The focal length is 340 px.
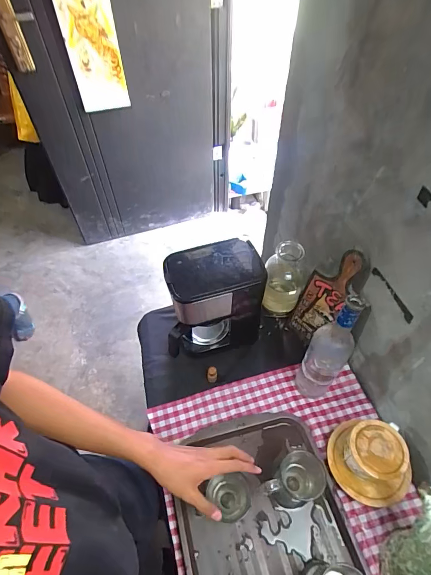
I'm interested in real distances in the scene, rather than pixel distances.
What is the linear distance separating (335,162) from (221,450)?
0.612 metres

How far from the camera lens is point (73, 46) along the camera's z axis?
120.5 centimetres

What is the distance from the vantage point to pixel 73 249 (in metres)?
2.046

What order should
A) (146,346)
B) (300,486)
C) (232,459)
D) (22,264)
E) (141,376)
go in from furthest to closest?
(22,264) → (141,376) → (146,346) → (300,486) → (232,459)

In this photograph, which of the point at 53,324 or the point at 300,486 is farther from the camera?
the point at 53,324

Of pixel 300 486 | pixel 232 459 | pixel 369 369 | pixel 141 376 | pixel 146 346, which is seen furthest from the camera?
pixel 141 376

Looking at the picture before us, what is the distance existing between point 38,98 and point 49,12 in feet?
0.990

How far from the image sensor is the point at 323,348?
62.4 centimetres

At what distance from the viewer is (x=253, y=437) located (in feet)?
2.349

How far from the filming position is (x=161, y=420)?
74.6cm

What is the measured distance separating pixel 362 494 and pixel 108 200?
5.700 ft

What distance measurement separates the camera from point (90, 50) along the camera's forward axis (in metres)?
1.225

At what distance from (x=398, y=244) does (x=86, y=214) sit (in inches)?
67.28

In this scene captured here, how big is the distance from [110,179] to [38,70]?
0.542 meters

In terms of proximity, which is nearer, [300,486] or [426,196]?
[426,196]

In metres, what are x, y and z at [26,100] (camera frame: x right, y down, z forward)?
(-0.751, -0.740, 1.352)

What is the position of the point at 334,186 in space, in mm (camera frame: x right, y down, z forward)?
(265, -224, 761)

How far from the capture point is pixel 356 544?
1.960ft

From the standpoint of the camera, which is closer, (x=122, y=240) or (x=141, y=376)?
(x=141, y=376)

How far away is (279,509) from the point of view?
24.98 inches

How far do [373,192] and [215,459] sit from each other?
541 mm

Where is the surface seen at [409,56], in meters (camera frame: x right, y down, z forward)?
(0.341, -0.404, 0.610)

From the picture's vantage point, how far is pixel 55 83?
131.0 centimetres
